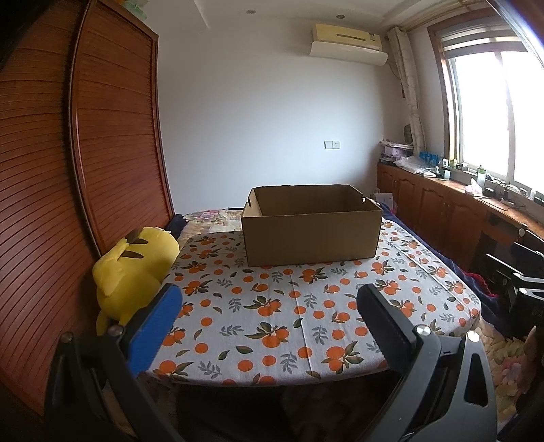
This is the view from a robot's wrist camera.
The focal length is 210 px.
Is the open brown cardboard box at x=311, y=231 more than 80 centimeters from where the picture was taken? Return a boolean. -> False
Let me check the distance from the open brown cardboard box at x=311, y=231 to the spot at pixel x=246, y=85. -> Around 203.9 centimeters.
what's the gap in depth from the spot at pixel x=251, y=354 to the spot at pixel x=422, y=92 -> Around 116.7 centimeters.
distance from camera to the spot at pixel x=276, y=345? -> Around 27.4 centimeters.
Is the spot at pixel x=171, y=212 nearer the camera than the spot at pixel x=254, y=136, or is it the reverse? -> The spot at pixel x=171, y=212.
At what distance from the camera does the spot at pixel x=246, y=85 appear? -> Around 180.5 centimeters.
